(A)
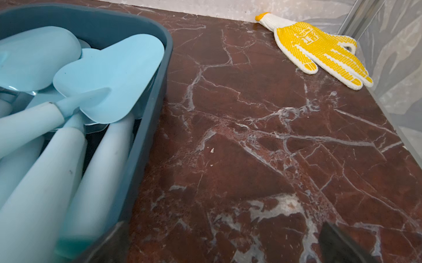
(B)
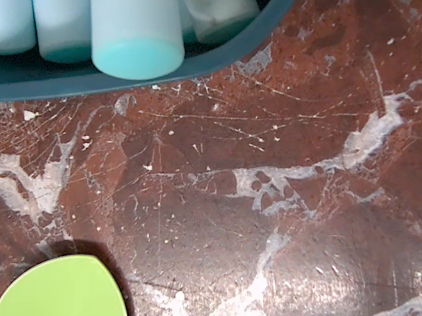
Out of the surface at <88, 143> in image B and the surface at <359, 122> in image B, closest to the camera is the surface at <359, 122> in image B.
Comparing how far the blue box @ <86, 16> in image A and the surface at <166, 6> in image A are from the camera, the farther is the surface at <166, 6> in image A.
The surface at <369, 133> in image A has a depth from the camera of 24.5 centimetres.
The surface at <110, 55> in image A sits 18.7 centimetres from the camera.
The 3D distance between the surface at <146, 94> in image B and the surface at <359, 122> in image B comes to 10.4 centimetres.
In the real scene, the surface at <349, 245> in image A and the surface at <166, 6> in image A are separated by 44.6 centimetres, point to point.
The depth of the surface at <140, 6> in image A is 37.1 centimetres.
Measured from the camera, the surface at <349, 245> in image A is 7.5 centimetres away.
